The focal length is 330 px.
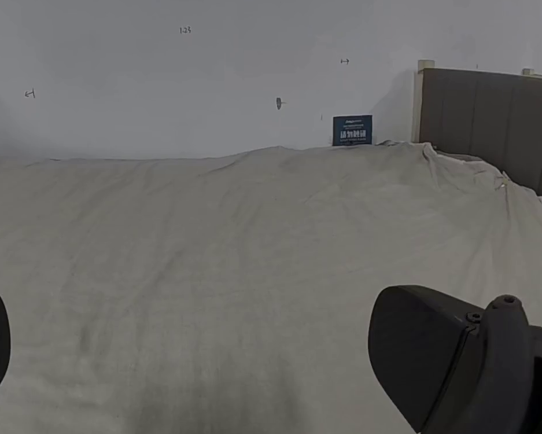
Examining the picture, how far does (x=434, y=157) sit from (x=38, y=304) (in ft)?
3.557

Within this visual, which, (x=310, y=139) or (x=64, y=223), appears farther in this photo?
(x=310, y=139)

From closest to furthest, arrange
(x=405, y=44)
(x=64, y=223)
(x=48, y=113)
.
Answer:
(x=64, y=223)
(x=48, y=113)
(x=405, y=44)

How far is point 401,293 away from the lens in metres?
0.091

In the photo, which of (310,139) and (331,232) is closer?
(331,232)

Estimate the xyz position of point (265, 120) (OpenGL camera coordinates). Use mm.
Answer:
(-16, 351, -1175)

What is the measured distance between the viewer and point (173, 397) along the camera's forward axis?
0.320m

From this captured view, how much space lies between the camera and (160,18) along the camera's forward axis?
93.4 centimetres

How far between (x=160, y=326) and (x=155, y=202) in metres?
0.397

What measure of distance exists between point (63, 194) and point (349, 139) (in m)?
1.038

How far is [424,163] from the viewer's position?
97.0 cm

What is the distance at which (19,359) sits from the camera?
0.300m

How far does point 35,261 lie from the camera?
46.8 centimetres

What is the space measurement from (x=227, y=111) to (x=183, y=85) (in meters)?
0.186

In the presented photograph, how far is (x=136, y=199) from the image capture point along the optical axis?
745mm

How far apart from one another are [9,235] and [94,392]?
42.5cm

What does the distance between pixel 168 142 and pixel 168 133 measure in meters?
0.033

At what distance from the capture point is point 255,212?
719 millimetres

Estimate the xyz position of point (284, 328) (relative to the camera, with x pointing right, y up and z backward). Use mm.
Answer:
(22, -148, -429)

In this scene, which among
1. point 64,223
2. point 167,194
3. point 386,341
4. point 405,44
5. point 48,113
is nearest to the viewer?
point 386,341

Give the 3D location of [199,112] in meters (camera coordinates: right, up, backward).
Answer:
(-0.251, 0.372, -1.111)

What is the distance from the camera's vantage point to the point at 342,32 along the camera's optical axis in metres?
1.091
